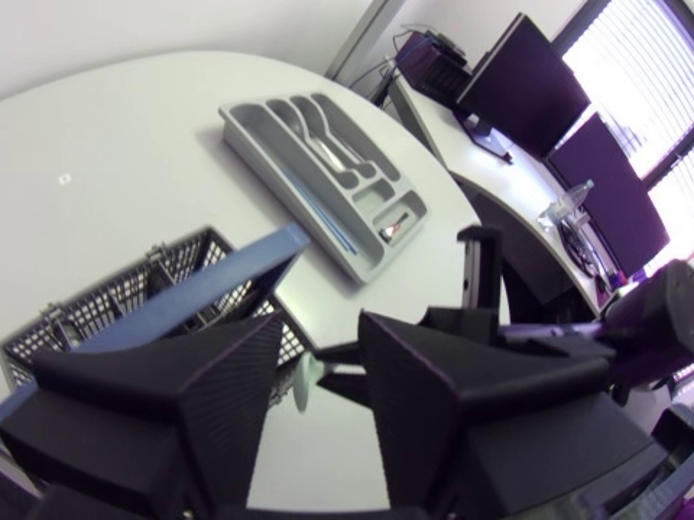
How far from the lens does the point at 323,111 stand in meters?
0.662

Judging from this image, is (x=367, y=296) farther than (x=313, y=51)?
No

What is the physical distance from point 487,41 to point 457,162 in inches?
50.86

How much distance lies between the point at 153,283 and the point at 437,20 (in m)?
2.189

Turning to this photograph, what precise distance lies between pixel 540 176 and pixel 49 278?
210.1 cm

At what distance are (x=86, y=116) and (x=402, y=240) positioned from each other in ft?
1.886

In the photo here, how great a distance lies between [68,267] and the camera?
0.270 meters

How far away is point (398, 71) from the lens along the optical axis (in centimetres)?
121.9

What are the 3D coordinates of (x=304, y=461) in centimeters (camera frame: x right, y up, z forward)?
(-4.2, -22.6, 31.4)

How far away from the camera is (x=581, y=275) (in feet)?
4.031

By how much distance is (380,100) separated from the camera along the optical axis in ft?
4.569

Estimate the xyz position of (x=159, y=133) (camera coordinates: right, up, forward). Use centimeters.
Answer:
(-29.6, 19.8, 43.0)

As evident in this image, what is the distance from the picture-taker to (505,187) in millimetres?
1137

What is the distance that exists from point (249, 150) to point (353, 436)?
16.82 inches

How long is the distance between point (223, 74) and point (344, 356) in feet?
2.244

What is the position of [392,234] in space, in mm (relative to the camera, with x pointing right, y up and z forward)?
(83, 45, 589)

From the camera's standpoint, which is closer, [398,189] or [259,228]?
[259,228]

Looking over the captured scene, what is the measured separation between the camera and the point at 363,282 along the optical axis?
455 mm

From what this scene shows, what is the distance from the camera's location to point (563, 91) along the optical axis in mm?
1046

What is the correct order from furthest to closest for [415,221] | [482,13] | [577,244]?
[482,13]
[577,244]
[415,221]

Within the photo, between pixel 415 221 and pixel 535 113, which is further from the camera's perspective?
pixel 535 113

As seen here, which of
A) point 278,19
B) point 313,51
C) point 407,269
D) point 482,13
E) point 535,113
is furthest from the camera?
point 482,13

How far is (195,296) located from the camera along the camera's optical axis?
0.443 feet
